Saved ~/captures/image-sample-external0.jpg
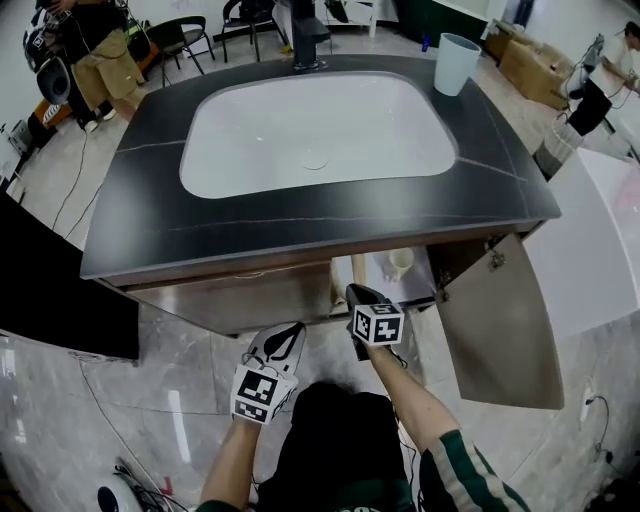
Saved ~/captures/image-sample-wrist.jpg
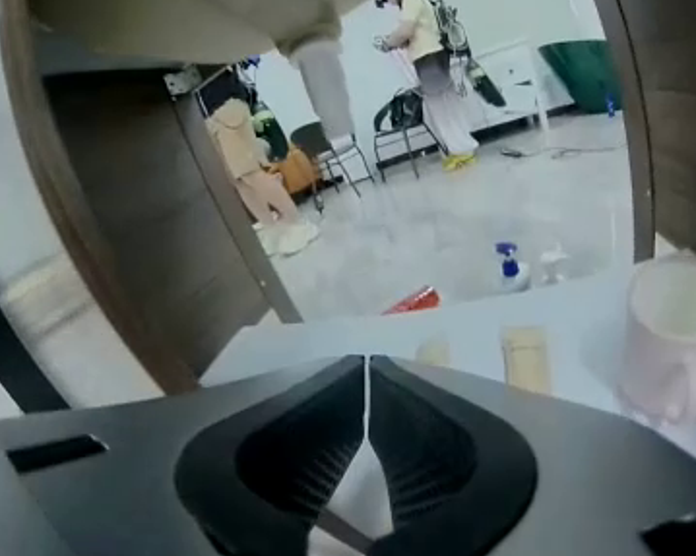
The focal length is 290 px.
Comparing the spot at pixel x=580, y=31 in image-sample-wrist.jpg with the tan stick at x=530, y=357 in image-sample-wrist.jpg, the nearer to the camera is the tan stick at x=530, y=357 in image-sample-wrist.jpg.
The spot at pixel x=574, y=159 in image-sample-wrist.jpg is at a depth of 3.9 feet.
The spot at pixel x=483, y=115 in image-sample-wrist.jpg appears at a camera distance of 6.9 feet.
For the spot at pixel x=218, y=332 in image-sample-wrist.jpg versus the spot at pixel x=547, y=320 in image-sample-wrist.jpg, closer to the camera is the spot at pixel x=547, y=320 in image-sample-wrist.jpg.
